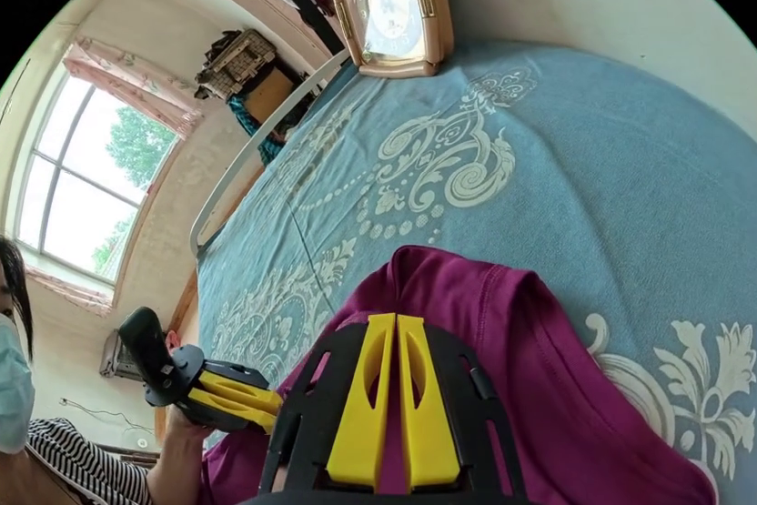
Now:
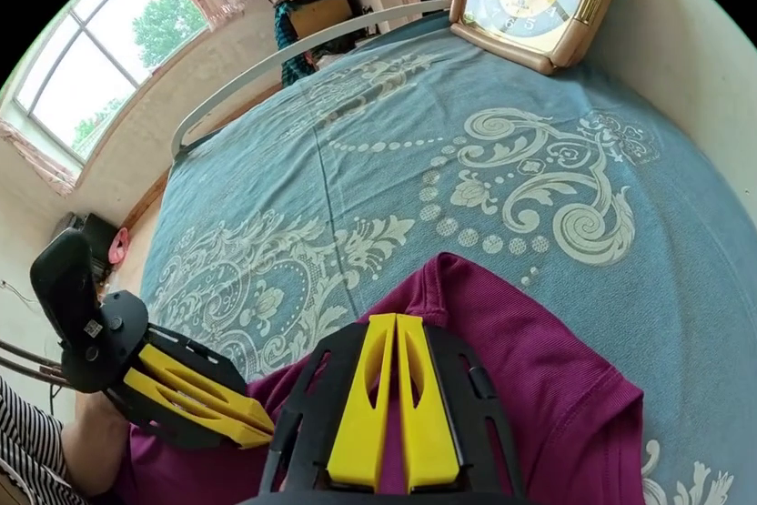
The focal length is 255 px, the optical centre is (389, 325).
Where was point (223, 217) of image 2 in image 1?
[245, 286]
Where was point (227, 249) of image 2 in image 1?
[253, 306]
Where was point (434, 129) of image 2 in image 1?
[360, 167]
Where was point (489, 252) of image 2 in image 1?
[404, 234]
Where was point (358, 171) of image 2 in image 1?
[319, 220]
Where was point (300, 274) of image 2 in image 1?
[299, 302]
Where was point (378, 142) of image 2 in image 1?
[328, 194]
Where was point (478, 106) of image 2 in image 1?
[386, 132]
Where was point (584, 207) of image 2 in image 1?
[468, 166]
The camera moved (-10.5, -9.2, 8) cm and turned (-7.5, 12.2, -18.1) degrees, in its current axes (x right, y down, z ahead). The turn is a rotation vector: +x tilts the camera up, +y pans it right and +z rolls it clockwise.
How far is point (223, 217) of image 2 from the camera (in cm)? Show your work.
Match in image 1: (245, 286)
Lens distortion: too large to triangulate
Depth ≈ 39.2 cm
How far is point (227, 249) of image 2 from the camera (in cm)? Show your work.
Match in image 1: (253, 306)
Lens distortion: too large to triangulate
Depth ≈ 35.8 cm
